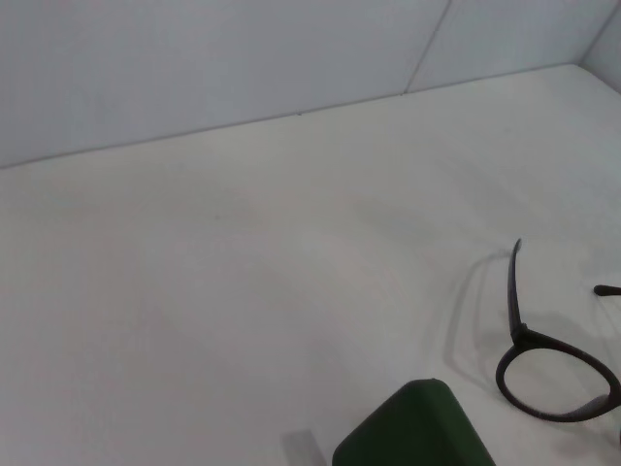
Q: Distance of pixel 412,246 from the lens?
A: 16.3 in.
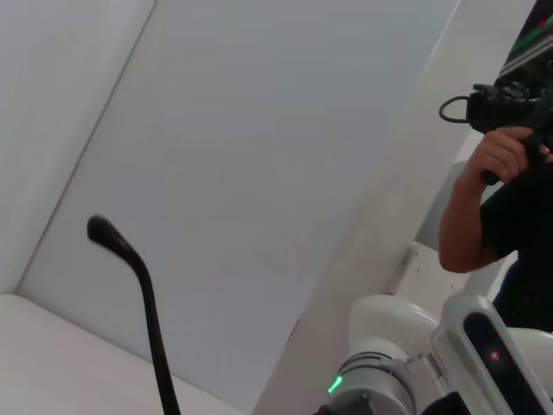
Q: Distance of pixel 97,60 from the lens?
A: 25.3 in.
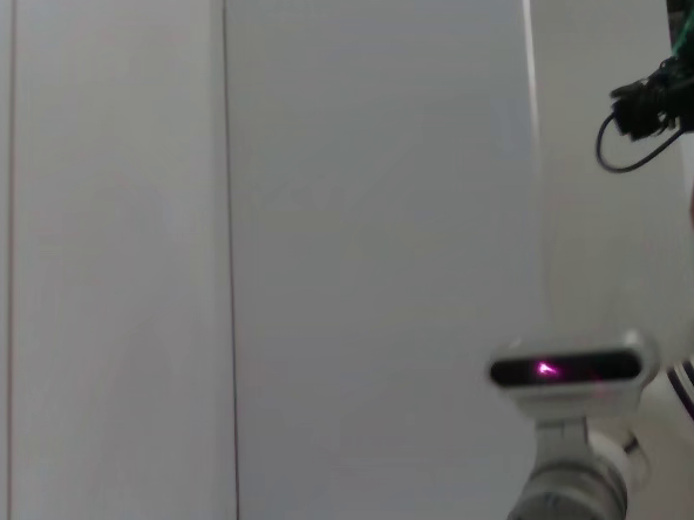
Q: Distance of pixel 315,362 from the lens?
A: 32.3 in.
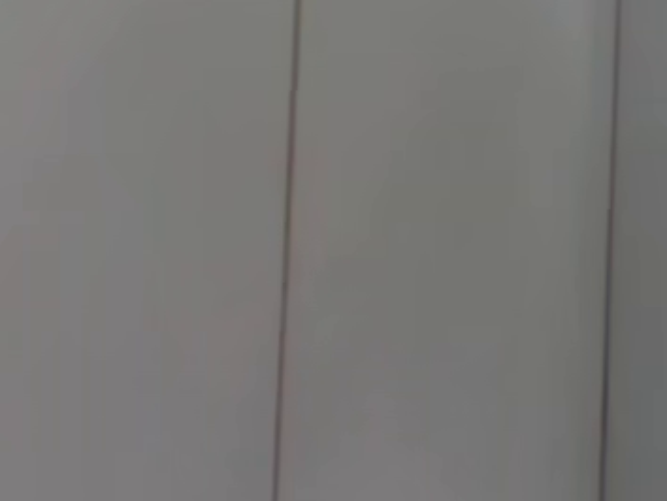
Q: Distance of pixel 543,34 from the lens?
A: 27.4 in.
